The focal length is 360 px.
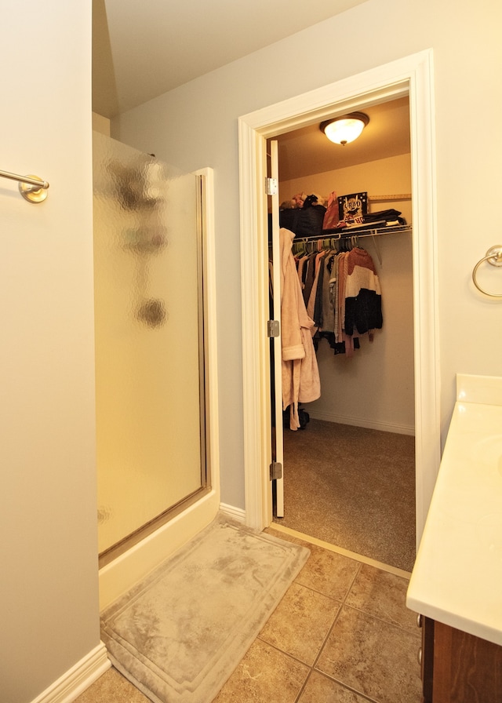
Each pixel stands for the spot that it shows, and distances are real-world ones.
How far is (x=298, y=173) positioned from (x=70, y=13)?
112 inches

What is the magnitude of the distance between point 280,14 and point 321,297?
76.3 inches

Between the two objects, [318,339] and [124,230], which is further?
[318,339]

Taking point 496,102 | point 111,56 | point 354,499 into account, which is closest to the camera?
point 496,102

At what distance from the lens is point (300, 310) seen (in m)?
2.30

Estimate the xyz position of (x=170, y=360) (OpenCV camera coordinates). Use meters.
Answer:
(-0.39, 0.04, 1.78)

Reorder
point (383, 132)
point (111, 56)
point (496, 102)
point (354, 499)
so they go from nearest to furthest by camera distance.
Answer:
point (496, 102) → point (111, 56) → point (354, 499) → point (383, 132)

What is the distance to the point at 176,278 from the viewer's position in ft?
5.86

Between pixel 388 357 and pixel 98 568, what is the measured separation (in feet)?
9.26

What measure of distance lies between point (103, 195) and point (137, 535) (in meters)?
1.43

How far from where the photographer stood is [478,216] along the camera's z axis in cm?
130

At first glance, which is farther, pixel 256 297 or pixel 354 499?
pixel 354 499

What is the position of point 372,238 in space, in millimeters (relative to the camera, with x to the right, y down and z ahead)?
(1095, -1017, 3279)

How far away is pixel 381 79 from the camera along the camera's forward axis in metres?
1.42

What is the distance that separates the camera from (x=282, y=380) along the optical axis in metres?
2.25

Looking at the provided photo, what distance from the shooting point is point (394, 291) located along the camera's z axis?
325 centimetres

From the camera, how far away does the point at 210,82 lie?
1891mm

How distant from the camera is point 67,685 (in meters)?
1.08

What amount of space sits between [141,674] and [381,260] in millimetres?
3210

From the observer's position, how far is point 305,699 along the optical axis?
107cm

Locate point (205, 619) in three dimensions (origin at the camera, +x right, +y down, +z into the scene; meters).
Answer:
(-0.17, 1.00, 1.35)

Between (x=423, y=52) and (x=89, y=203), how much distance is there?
4.34ft
